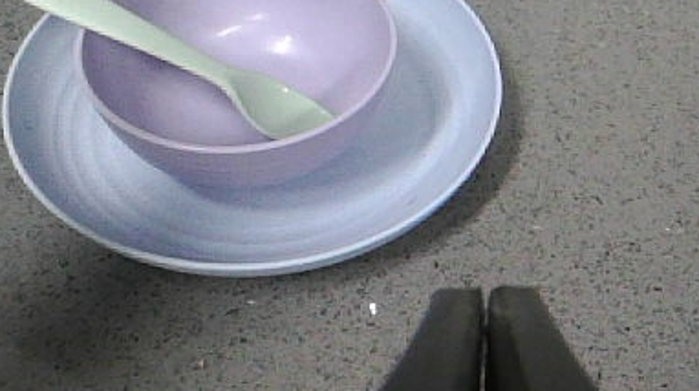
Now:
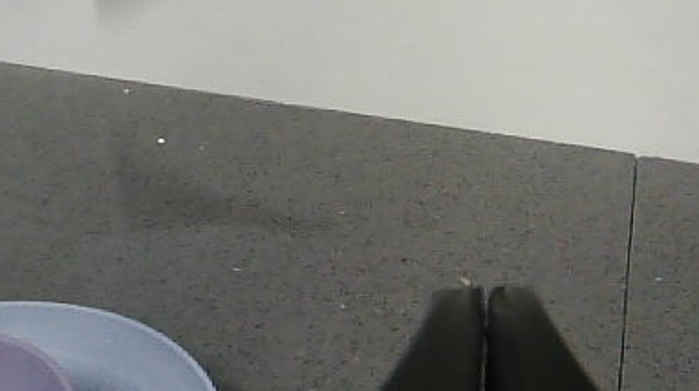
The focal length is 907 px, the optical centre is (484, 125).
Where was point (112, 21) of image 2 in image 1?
out of view
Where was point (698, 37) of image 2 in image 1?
out of view
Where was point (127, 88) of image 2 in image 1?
out of view
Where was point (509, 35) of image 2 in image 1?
out of view
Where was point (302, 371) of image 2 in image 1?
[556, 46]
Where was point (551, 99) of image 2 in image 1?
out of view
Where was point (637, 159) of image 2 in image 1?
out of view
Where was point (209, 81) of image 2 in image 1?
out of view
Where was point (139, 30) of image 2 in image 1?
out of view
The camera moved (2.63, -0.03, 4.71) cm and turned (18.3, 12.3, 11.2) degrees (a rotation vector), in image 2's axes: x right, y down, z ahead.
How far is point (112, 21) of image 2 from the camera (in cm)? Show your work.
In image 1: out of view, so can't triangulate
Depth ≈ 69.6 cm
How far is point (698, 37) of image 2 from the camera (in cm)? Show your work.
In image 1: out of view, so can't triangulate
Depth ≈ 61.6 cm
